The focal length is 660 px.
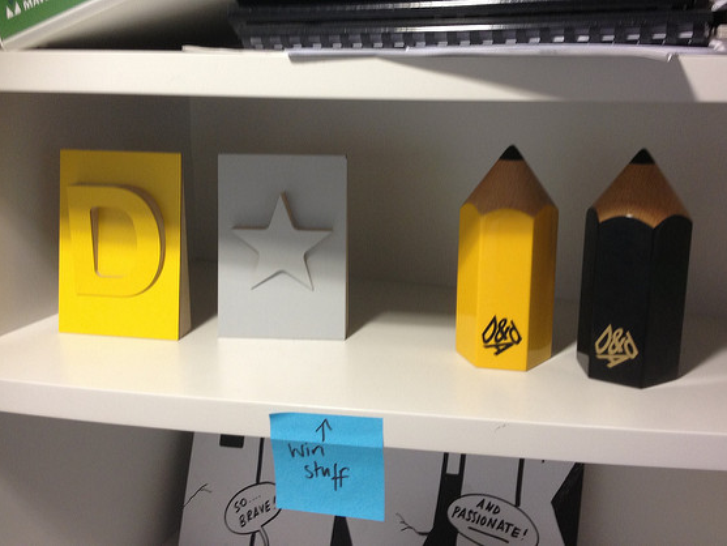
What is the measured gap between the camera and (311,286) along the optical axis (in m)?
0.67

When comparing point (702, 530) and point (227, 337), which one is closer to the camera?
point (227, 337)

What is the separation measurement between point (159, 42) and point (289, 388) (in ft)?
1.37

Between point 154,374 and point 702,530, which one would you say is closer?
point 154,374

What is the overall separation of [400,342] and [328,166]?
0.19 meters

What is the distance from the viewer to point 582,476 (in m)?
0.82

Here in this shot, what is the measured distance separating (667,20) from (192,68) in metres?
0.35

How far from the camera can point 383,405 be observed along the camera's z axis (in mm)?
530

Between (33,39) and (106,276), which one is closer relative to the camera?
(33,39)

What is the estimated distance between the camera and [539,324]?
1.97 ft

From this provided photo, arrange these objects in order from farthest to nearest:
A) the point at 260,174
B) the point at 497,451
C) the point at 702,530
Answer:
the point at 702,530, the point at 260,174, the point at 497,451

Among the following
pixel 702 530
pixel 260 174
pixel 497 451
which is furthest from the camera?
pixel 702 530

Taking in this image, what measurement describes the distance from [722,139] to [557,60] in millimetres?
376

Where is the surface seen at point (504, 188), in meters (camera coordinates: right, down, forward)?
(0.12, -0.07, 0.57)

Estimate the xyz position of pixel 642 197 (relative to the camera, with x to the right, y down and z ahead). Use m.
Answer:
(0.23, -0.06, 0.53)

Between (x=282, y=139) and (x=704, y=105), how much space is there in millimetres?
515

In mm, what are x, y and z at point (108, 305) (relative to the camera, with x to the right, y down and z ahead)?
(-260, 33, 681)

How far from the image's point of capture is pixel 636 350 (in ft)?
1.81

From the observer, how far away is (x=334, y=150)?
0.87 metres

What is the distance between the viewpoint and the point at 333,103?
85 cm

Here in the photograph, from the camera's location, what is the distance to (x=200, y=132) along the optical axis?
0.92 meters

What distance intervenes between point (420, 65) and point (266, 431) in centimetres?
31

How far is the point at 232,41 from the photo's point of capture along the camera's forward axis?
0.79m
